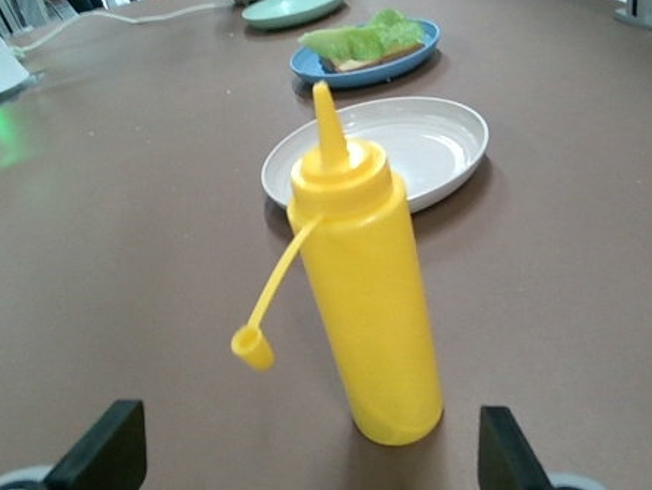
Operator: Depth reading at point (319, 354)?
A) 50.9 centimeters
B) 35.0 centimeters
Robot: B
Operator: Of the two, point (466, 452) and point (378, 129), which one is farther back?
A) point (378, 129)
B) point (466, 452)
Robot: A
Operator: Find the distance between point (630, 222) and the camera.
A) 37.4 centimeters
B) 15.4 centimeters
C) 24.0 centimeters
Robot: A
